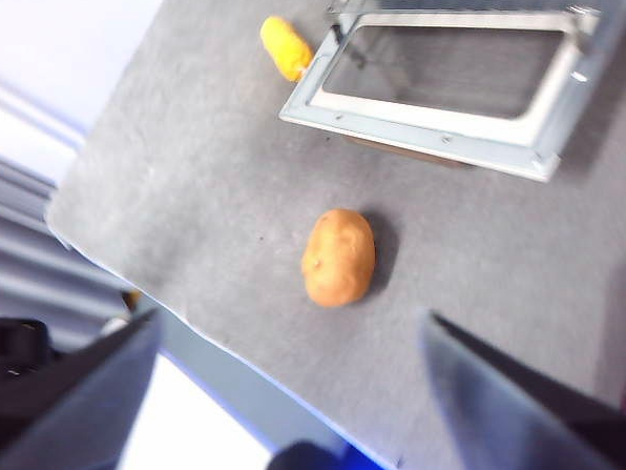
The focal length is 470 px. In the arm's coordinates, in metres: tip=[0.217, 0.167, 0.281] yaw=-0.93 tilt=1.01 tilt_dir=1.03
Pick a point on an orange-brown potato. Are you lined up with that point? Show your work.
Orange-brown potato: pixel (337, 261)
Going straight down, the gripper lands at: (495, 434)
Offset right in the picture ≈ -0.090 m
Offset up in the picture ≈ 0.133 m
Picture right, in the arm's axes = (cos(yaw), sin(yaw)) = (cos(-0.93), sin(-0.93)) = (0.598, -0.802)
Picture up, in the arm's axes = (-sin(yaw), cos(yaw)) = (0.802, 0.598)
Move = offset right * picture right + offset up * picture up = -0.090 * (0.598, -0.802) + 0.133 * (0.802, 0.598) = (0.053, 0.152) m
New position = tip + move = (0.217, 0.167) + (0.053, 0.152) = (0.270, 0.319) m
Length of the move = sqrt(0.053^2 + 0.152^2) = 0.161 m
Lined up (within 0.02 m)? 0.161 >= 0.02, so no
